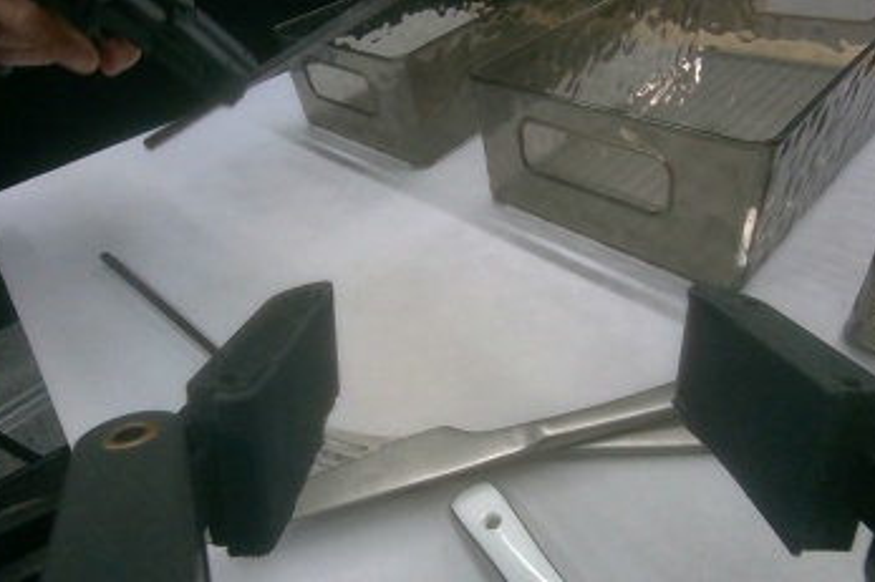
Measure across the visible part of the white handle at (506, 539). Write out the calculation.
Physical span ≈ 1.3 cm
Opposite edges: (488, 553), (522, 528)
Span in the image = sqrt((522 - 488)^2 + (553 - 528)^2) = 42 px
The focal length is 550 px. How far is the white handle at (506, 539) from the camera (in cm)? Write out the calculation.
Depth = focal length * physical span / span in the image = 550 * 1.3 / 42 = 17.0 cm
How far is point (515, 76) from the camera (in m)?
0.308
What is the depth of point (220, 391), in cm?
6.5
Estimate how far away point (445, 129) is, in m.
0.370
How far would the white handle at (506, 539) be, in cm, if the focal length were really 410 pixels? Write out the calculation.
Depth = focal length * physical span / span in the image = 410 * 1.3 / 42 = 12.7 cm
